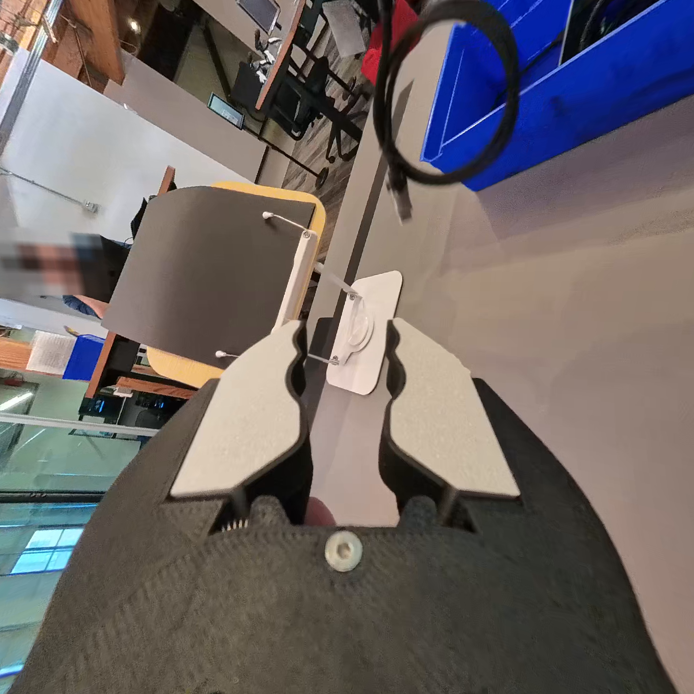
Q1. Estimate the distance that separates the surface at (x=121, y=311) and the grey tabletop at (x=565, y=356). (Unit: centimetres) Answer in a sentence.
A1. A straight line from the surface at (x=121, y=311) to the grey tabletop at (x=565, y=356) would be 69.3 centimetres long.

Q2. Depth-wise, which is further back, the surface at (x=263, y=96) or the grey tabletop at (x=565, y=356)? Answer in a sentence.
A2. Looking at the surface at (x=263, y=96) and the grey tabletop at (x=565, y=356), the one further back is the surface at (x=263, y=96).

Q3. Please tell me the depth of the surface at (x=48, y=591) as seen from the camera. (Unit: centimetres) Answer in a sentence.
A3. The surface at (x=48, y=591) has a depth from the camera of 445.4 centimetres.

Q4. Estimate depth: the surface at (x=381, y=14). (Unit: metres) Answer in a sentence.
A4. The camera sees the surface at (x=381, y=14) at a depth of 0.161 metres.

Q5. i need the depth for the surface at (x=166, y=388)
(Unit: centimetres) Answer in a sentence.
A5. Looking through the camera, the surface at (x=166, y=388) is about 248.1 centimetres away.

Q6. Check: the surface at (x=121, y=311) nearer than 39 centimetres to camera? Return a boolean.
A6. false

